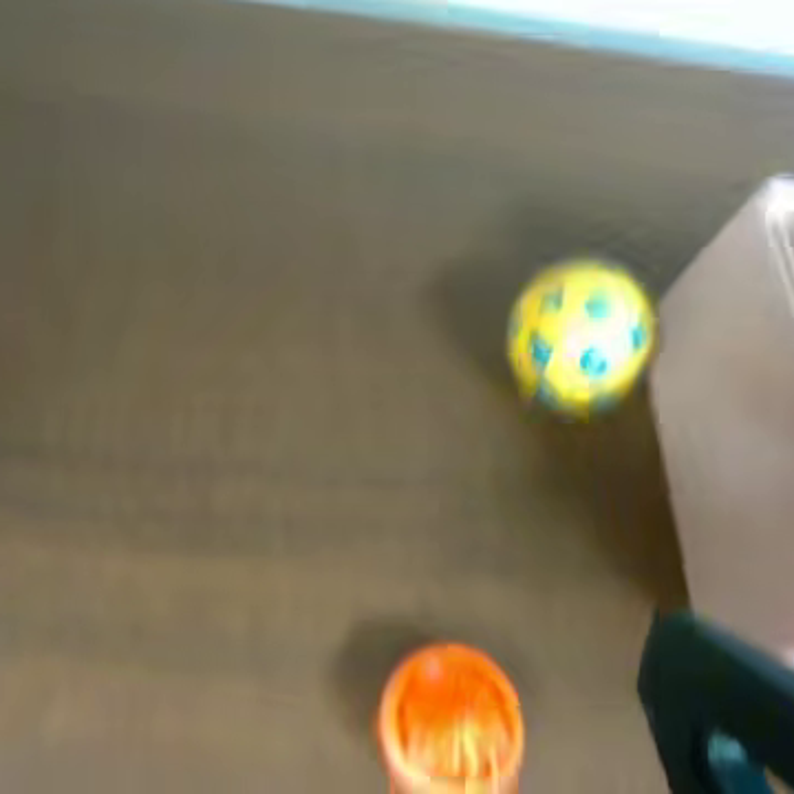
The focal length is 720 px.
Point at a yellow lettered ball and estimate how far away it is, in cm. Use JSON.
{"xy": [583, 312], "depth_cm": 31.3}
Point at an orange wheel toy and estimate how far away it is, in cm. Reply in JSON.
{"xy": [451, 709], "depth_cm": 26.0}
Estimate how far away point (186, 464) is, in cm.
32.5
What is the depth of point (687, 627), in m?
0.086
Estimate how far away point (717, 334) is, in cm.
33.2
